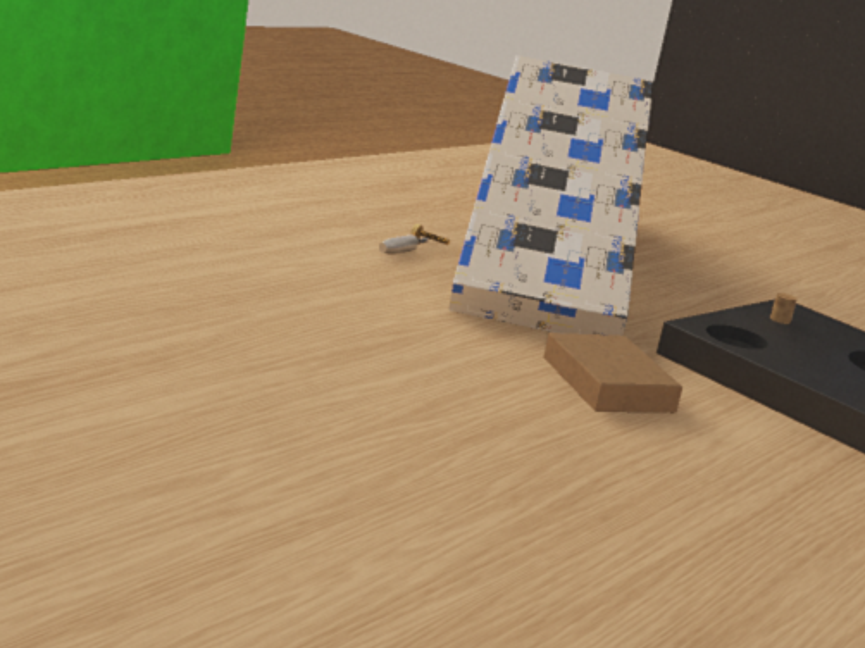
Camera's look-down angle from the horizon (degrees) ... 20 deg
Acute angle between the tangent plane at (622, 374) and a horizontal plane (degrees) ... 1 deg
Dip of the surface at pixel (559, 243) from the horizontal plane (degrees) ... 22 deg
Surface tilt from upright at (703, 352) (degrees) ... 1 deg
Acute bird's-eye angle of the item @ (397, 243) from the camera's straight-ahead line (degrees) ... 38 deg
